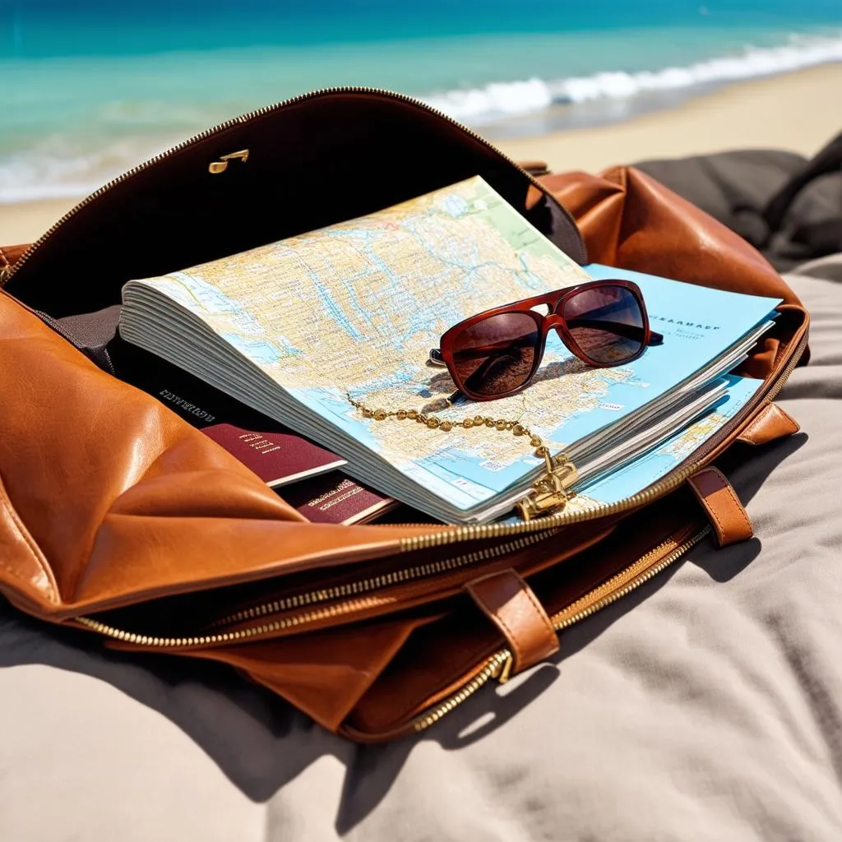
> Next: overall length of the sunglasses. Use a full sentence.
The real-world length of the sunglasses comes to approximately 13.8 cm.
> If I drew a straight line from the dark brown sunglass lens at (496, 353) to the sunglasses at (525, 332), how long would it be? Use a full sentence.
The direct distance between the dark brown sunglass lens at (496, 353) and the sunglasses at (525, 332) works out to 3.2 cm.
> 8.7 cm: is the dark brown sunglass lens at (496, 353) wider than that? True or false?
false
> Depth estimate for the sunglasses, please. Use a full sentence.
The distance from the camera to the sunglasses comes out to 92.5 cm.
